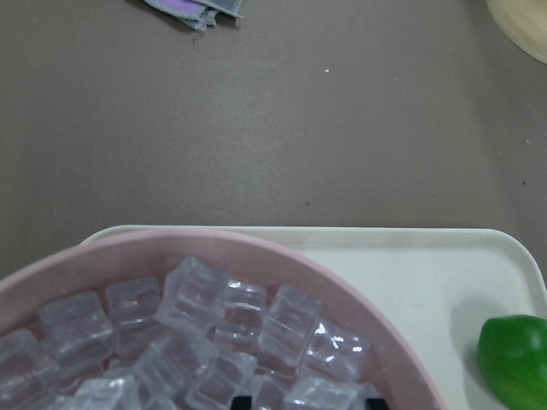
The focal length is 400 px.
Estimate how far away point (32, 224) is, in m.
0.24
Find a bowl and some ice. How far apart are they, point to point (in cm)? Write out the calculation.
Bowl: at (94, 265), depth ≈ 15.1 cm
Ice: at (191, 307), depth ≈ 16.0 cm
Gap in the image plane ≈ 4.0 cm
Depth gap = 16.0 - 15.1 = 0.9 cm
Total distance = √(gap in the image plane² + depth gap²) = √(4.0² + 0.9²) = 4.1 cm
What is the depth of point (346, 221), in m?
0.28
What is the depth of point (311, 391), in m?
0.15
